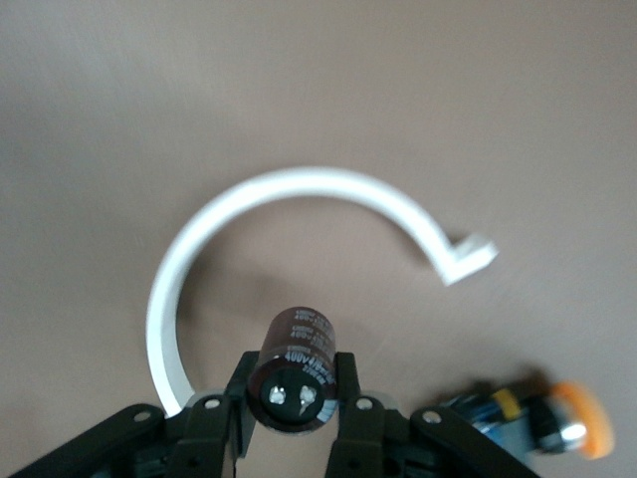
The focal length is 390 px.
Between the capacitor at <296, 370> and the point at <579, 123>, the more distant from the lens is the point at <579, 123>.
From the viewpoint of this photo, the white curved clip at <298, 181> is 17.6 cm away.
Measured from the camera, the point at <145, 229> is 19.7 cm away.
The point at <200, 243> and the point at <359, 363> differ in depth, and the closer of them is the point at <200, 243>.
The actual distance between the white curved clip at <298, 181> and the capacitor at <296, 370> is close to 8.9 cm.
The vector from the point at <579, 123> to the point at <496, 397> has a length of 15.2 cm.
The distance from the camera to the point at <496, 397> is 20.3 cm.
